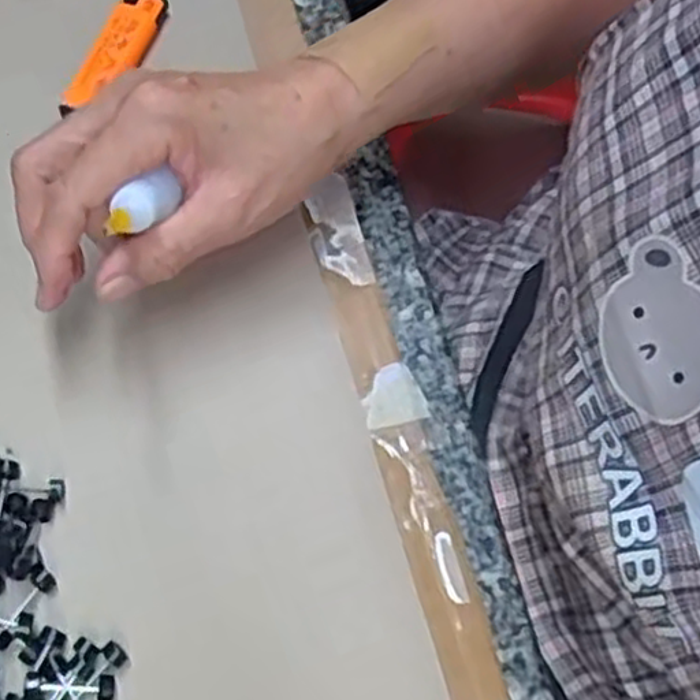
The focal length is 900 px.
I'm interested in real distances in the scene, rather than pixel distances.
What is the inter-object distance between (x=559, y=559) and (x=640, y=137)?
6.17 inches

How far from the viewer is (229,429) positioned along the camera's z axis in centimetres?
34.8

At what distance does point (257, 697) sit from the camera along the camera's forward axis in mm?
309

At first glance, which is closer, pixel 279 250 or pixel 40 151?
pixel 40 151

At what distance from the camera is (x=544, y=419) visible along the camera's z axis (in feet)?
1.013

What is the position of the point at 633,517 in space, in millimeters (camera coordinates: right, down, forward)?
(79, 47, 276)

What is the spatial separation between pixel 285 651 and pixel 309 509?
51mm

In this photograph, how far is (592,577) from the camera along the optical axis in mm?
310

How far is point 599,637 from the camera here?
0.334 m

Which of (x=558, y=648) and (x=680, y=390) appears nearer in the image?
(x=680, y=390)

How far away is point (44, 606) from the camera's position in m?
0.310

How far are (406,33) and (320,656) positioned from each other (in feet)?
0.779

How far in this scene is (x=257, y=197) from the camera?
32.5 cm

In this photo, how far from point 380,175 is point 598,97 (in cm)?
12.9

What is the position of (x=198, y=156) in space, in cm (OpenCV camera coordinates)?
(-5.4, -6.9, 31.3)

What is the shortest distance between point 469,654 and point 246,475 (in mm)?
99

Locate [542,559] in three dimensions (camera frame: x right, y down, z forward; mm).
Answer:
(71, 80, 365)

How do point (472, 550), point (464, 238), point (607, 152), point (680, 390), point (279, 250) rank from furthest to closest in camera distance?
1. point (464, 238)
2. point (279, 250)
3. point (472, 550)
4. point (607, 152)
5. point (680, 390)

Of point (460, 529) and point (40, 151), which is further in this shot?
point (460, 529)

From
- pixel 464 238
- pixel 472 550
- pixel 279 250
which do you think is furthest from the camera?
pixel 464 238

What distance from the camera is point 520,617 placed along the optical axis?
33.3cm

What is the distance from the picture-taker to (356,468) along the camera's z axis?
0.346m

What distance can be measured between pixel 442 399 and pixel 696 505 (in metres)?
0.123
